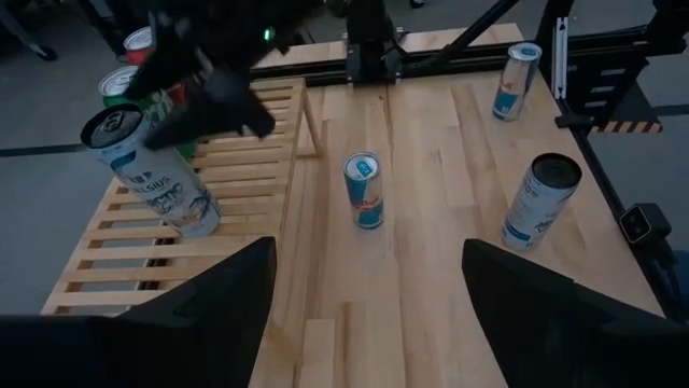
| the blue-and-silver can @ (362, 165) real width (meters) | 0.049 |
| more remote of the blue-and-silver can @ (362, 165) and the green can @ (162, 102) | blue-and-silver can |
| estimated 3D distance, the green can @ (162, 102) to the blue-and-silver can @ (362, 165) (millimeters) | 261 |
